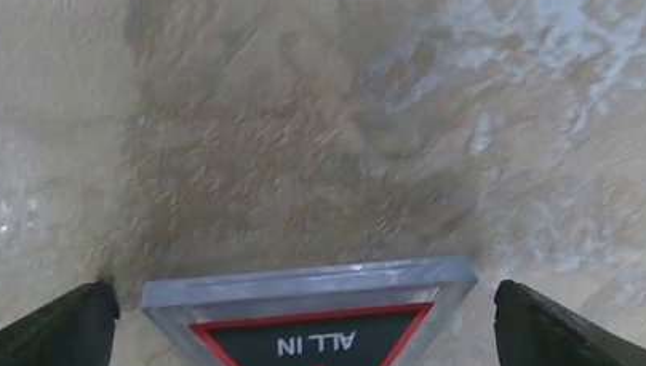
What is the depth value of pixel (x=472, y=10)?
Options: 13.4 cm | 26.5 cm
13.4 cm

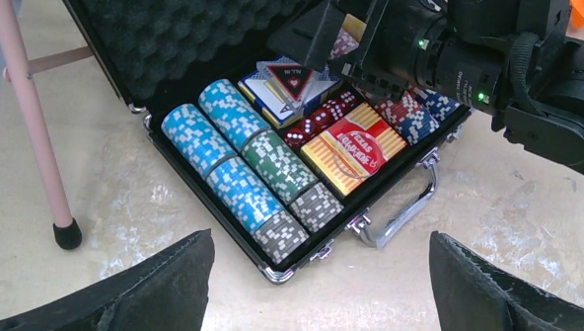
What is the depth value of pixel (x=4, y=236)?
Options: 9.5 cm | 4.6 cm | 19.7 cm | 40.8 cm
40.8 cm

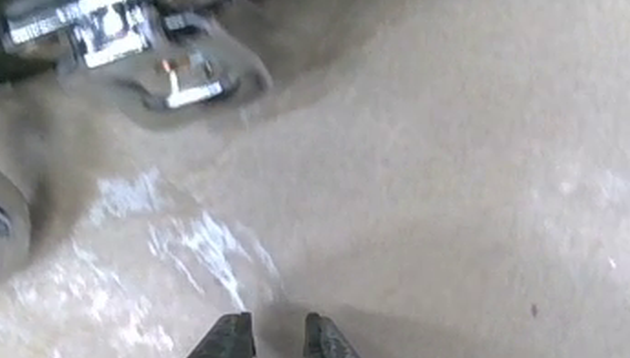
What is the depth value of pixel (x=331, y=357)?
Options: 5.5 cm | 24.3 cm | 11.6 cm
11.6 cm

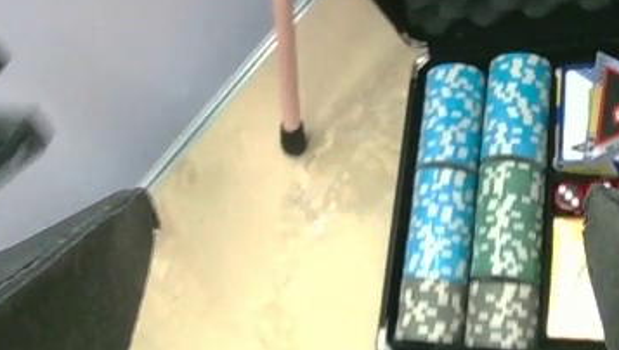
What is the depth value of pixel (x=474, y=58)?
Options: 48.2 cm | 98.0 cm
48.2 cm

